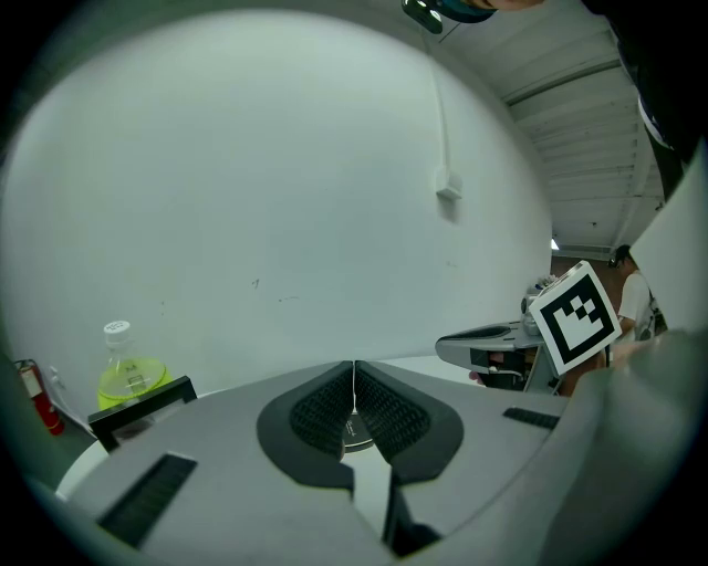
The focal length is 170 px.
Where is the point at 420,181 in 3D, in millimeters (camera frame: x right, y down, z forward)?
(213, -315, 460)

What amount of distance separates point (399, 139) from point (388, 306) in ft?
1.713

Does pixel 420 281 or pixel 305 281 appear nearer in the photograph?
pixel 305 281

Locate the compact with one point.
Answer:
[352, 427]

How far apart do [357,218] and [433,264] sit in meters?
0.287

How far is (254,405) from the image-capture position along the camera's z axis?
5.5 centimetres

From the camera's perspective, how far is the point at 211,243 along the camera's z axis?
0.306 metres

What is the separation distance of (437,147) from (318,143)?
43.3 centimetres

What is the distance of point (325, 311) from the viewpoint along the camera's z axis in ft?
1.354

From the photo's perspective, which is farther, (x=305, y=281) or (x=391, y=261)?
(x=391, y=261)

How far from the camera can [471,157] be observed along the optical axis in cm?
53.8

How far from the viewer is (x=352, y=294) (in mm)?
431

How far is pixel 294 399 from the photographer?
0.062 m

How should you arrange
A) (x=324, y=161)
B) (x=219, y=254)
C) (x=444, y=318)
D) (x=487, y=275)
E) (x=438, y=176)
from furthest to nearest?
1. (x=487, y=275)
2. (x=444, y=318)
3. (x=438, y=176)
4. (x=324, y=161)
5. (x=219, y=254)

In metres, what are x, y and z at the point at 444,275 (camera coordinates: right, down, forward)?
(0.313, -0.020, 0.533)

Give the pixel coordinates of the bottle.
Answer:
(123, 373)

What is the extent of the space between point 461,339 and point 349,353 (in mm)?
333

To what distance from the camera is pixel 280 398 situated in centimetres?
6.2

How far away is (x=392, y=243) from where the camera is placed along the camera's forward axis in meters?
0.452
